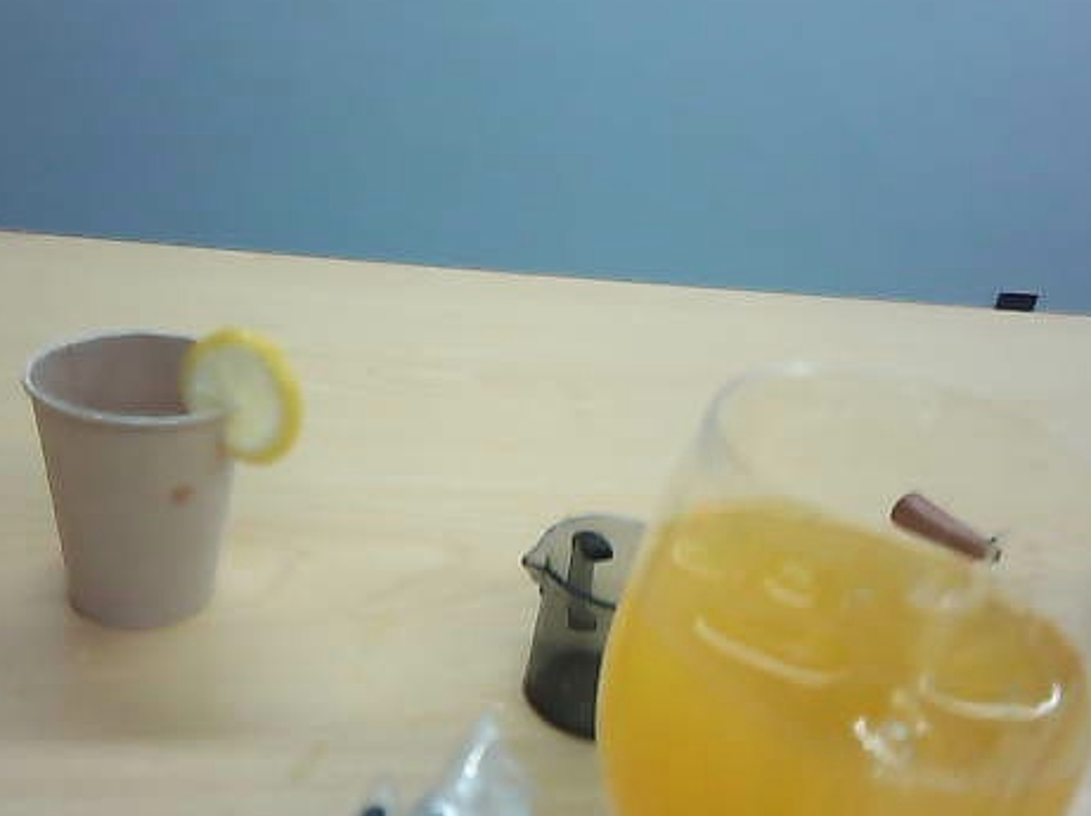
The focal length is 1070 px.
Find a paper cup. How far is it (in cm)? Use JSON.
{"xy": [140, 471], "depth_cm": 36.1}
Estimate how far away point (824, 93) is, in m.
1.964
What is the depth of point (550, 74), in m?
1.815
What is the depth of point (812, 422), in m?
0.647
